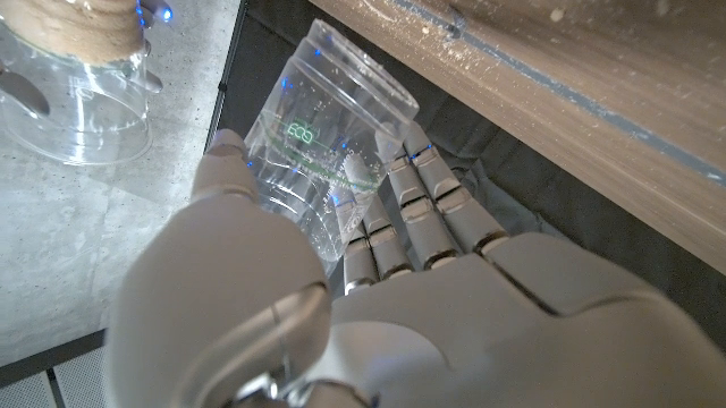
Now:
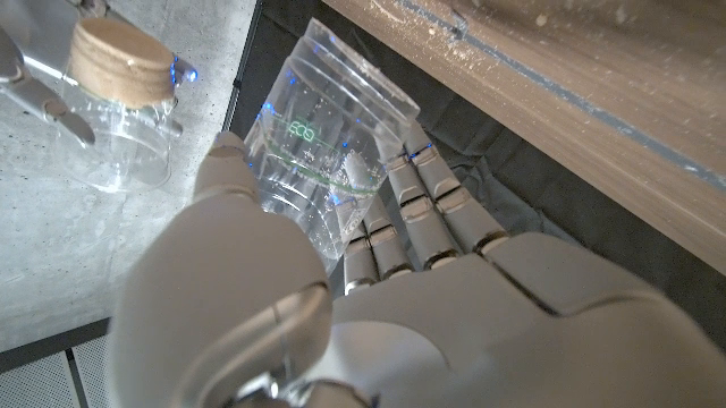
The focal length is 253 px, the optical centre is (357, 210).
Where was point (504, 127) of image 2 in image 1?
[499, 128]
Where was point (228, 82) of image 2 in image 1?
[213, 85]
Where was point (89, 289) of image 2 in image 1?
[70, 305]
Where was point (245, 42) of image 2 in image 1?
[230, 43]
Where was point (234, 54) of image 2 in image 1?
[218, 57]
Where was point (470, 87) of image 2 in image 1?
[464, 88]
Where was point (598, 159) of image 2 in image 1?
[602, 162]
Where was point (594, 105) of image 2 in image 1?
[607, 109]
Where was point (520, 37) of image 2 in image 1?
[527, 35]
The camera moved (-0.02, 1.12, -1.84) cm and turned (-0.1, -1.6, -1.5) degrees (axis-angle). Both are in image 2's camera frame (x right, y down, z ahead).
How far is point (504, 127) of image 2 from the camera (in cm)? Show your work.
Match in image 1: (499, 128)
Lens distortion: small
Without the rotation = (499, 128) rotated by (0.1, 1.6, 1.5) degrees = (511, 130)
Shift in x = 511 - 504 = 7 px, too small to triangulate
Estimated depth ~ 42.6 cm
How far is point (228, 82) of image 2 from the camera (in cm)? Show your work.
Match in image 1: (213, 85)
Lens distortion: small, but non-square pixels can throw off triangulation
Estimated depth ~ 89.6 cm
